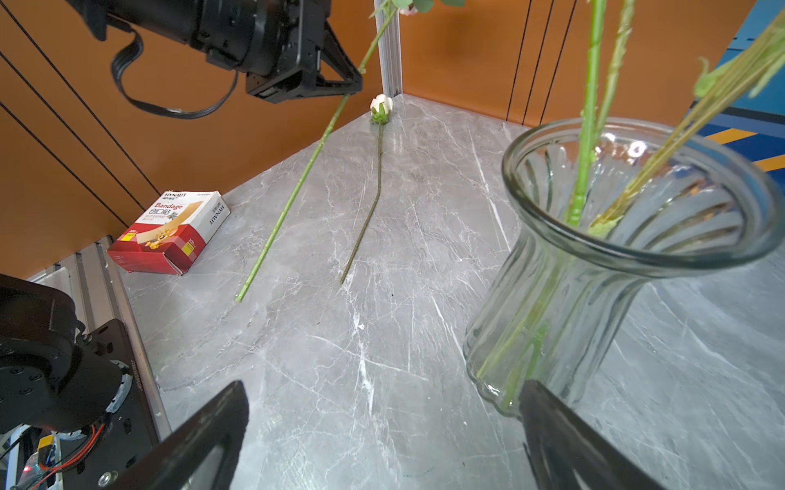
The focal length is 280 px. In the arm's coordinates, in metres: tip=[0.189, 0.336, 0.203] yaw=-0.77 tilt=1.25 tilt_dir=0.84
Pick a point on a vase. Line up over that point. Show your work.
Vase: at (701, 221)
Where the gripper would land: (411, 471)
Offset right in the picture ≈ 0.143 m
Offset up in the picture ≈ 0.056 m
Picture right, in the arm's axes = (cos(yaw), sin(yaw)) = (cos(-0.77), sin(-0.77)) = (0.718, -0.696)
Picture up, in the arm's axes = (-sin(yaw), cos(yaw)) = (0.696, 0.718)
Move = offset right * picture right + offset up * picture up = 0.143 * (0.718, -0.696) + 0.056 * (0.696, 0.718) = (0.142, -0.059) m
Goal = tip + move = (0.189, 0.336) + (0.142, -0.059) = (0.331, 0.277) m
Length of the move = sqrt(0.142^2 + (-0.059)^2) = 0.154 m
Lined up before moving (within 0.02 m)? 0.154 >= 0.02, so no
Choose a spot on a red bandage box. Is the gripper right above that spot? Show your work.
Red bandage box: at (170, 233)
Where the gripper would land: (411, 471)
Offset right in the picture ≈ -0.333 m
Offset up in the picture ≈ 0.263 m
Picture right, in the arm's axes = (cos(yaw), sin(yaw)) = (cos(-0.77), sin(-0.77)) = (0.718, -0.696)
Picture up, in the arm's axes = (-sin(yaw), cos(yaw)) = (0.696, 0.718)
Move = offset right * picture right + offset up * picture up = -0.333 * (0.718, -0.696) + 0.263 * (0.696, 0.718) = (-0.056, 0.421) m
Goal = tip + move = (0.189, 0.336) + (-0.056, 0.421) = (0.133, 0.757) m
Length of the move = sqrt((-0.056)^2 + 0.421^2) = 0.425 m
Lined up (within 0.02 m)? 0.425 >= 0.02, so no
